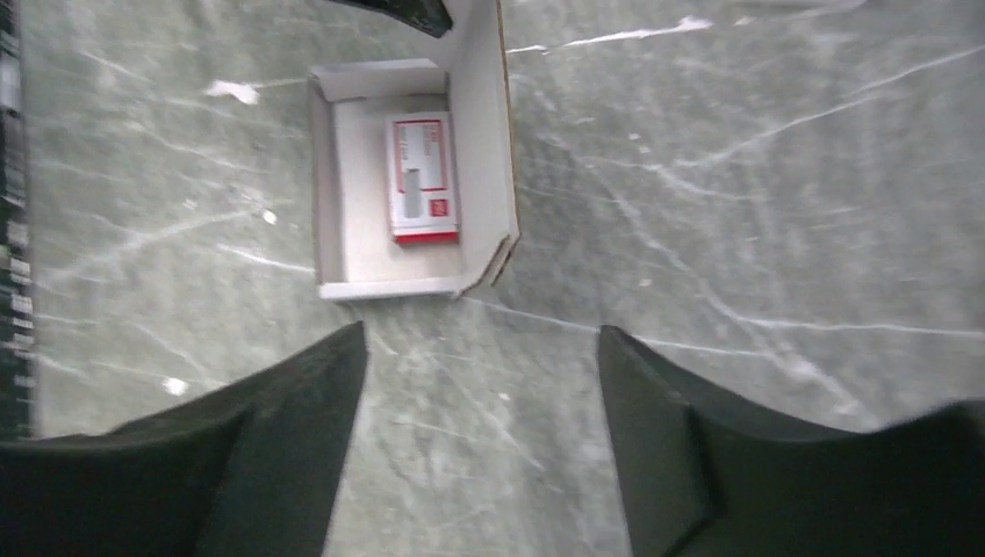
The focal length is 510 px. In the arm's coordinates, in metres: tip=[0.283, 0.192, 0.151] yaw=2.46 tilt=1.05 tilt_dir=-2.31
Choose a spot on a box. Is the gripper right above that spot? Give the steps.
Box: pixel (422, 190)
Spot straight below the gripper: (466, 352)
Error right in the picture ≈ -0.028 m
Error up in the picture ≈ 0.092 m
Picture right, in the arm's axes = (cos(yaw), sin(yaw)) = (cos(2.46), sin(2.46)) = (-0.777, 0.630)
Picture up, in the arm's axes = (-sin(yaw), cos(yaw)) = (-0.630, -0.777)
Move = error right × picture right + error up × picture up = -0.028 × (-0.777, 0.630) + 0.092 × (-0.630, -0.777) = (-0.036, -0.089) m
New position = tip + move = (0.283, 0.192) + (-0.036, -0.089) = (0.247, 0.103) m
Distance to move = √((-0.036)² + (-0.089)²) = 0.096 m
Lined up (within 0.02 m)? 0.096 ≥ 0.02, so no
